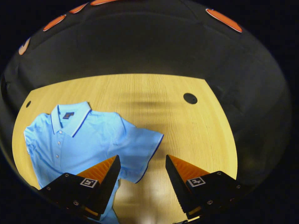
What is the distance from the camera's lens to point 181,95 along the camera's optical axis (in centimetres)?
32.9

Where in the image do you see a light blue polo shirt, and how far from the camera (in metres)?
[75,140], 0.190 metres

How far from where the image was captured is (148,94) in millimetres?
318

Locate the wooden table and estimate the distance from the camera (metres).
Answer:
(190,131), 0.249 metres

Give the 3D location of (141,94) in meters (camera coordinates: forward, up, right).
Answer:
(0.317, 0.067, -0.023)

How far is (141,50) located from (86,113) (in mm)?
284

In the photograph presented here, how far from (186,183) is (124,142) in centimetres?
17.6

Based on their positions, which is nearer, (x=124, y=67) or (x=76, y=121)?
(x=76, y=121)

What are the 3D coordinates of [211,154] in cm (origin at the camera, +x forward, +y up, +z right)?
(20.7, -12.8, 16.8)

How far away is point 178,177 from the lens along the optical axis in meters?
0.080

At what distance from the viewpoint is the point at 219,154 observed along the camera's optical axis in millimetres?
206

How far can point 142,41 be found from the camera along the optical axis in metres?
0.235

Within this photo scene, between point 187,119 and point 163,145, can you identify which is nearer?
point 163,145

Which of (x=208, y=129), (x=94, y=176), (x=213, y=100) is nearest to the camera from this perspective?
(x=94, y=176)

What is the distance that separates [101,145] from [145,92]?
0.220 m

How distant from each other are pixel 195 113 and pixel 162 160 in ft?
0.610

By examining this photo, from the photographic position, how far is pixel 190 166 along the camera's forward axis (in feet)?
0.335

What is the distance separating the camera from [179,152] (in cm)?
21.1

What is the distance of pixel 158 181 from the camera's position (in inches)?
6.50
